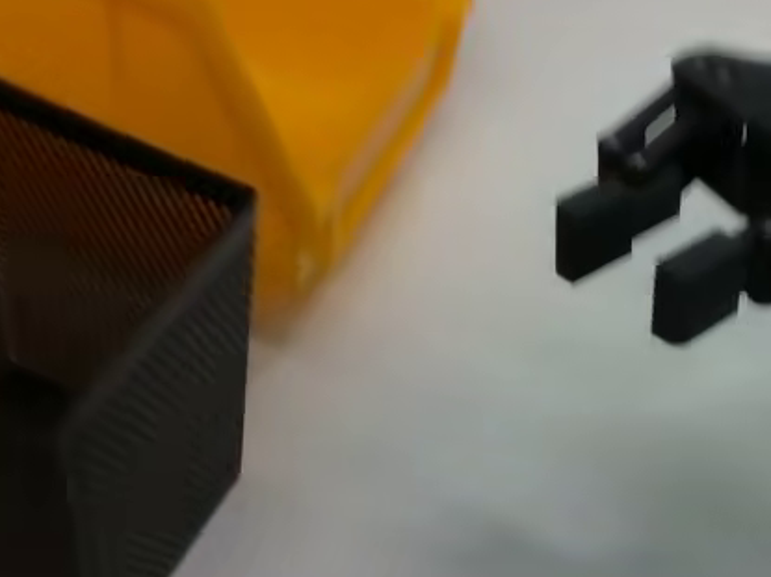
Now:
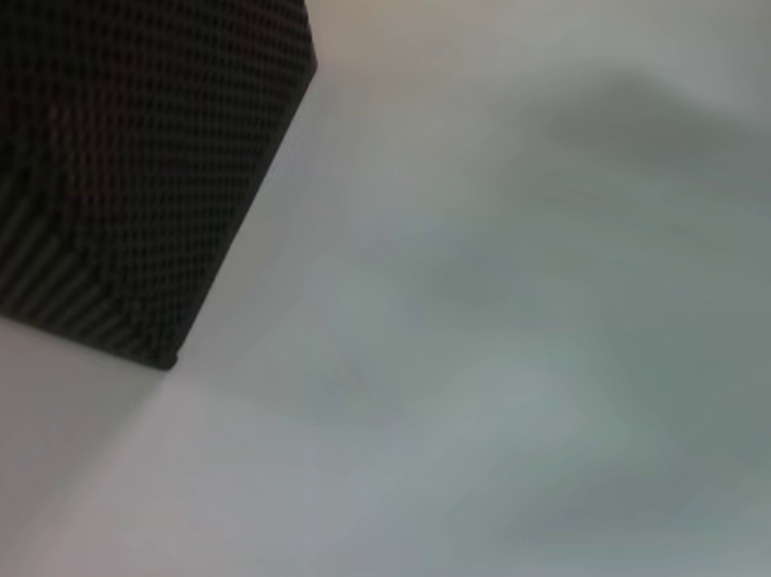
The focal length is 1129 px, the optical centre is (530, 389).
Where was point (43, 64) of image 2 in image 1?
[100, 461]
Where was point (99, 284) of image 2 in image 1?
out of view
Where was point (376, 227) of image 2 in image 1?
out of view
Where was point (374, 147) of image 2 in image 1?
[267, 534]
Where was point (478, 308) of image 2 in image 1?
out of view
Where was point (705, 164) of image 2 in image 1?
[503, 566]
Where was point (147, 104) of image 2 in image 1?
[139, 491]
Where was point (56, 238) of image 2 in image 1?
[66, 570]
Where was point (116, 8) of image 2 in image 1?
[142, 432]
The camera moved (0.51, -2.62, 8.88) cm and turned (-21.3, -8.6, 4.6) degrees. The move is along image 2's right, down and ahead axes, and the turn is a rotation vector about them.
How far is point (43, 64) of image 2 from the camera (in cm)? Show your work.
Same point in image 1: (100, 461)
Lens distortion: small
Corrected for the turn = (100, 461) rotated by (21.3, 8.6, -4.6) degrees = (263, 64)
Shift in x = 263 - 43 = 220 px
Pixels from centre = 263 - 530 = -267 px
Depth = (focal length * move right - pixels from centre * move ahead) / shift = (1129 * 0.51 - (-267) * 8.88) / 220 = (575.79 - (-2370.96)) / 220 = 2946.75 / 220 = 13.4 cm
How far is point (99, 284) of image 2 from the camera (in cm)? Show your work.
Same point in image 1: out of view, so can't triangulate
Depth ≈ 17.0 cm
